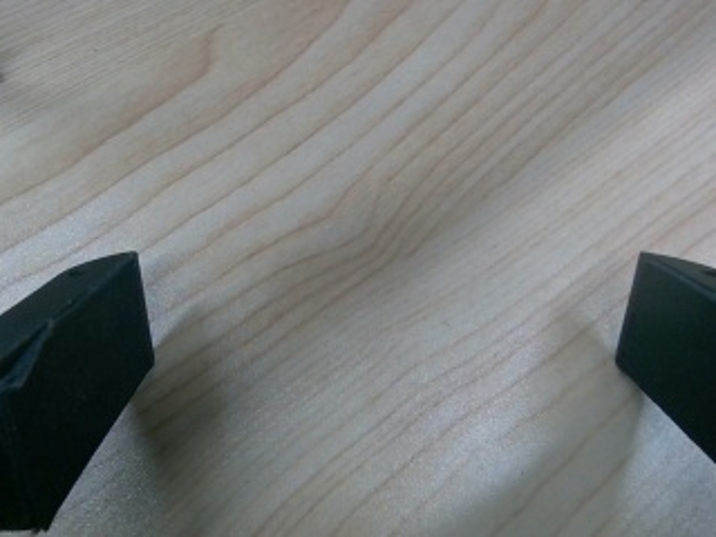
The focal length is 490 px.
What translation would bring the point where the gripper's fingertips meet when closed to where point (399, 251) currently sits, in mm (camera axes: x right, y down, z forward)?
(5, -7, 32)

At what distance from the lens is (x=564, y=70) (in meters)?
0.176

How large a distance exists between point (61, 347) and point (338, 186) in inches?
3.92

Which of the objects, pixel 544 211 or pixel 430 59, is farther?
pixel 430 59

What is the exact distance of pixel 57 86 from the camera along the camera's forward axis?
161mm

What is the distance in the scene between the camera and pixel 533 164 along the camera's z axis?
0.159m

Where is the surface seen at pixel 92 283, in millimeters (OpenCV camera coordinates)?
(-43, 2, 76)

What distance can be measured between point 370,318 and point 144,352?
6.2cm

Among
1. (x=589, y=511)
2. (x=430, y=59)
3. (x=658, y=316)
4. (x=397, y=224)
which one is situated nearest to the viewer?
(x=658, y=316)

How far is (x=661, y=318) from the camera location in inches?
3.54

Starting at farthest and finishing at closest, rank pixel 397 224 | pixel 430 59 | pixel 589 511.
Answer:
pixel 430 59
pixel 397 224
pixel 589 511

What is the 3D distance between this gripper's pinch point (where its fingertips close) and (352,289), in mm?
28

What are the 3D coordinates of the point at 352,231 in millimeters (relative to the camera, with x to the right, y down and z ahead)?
(-2, -11, 145)

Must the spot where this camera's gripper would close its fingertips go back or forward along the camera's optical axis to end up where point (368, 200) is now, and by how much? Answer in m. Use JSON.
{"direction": "forward", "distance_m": 0.038}

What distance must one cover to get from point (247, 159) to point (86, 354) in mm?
95

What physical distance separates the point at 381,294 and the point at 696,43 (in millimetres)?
158

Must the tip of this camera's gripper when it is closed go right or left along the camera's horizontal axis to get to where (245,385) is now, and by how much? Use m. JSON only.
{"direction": "left", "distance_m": 0.036}

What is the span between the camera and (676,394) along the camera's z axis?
88 mm

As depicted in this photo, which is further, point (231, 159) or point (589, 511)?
point (231, 159)

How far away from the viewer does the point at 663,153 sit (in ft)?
0.535

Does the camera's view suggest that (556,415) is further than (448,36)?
No

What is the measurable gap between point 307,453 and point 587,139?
0.133 meters

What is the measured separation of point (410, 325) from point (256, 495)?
0.058 meters

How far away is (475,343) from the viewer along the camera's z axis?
0.440 ft

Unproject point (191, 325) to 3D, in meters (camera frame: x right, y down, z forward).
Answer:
(-0.046, 0.016, 0.132)

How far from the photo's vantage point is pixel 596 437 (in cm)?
12.6

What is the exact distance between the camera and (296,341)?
13.2 cm
